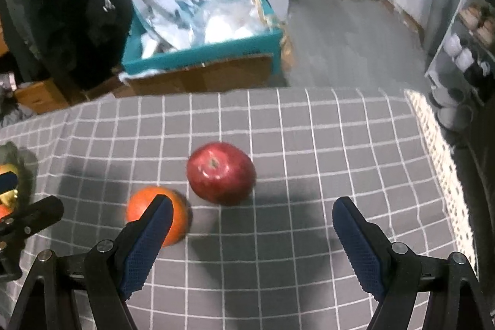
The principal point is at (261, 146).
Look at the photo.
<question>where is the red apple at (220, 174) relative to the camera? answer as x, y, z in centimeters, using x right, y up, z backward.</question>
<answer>(-3.0, -3.5, -22.4)</answer>
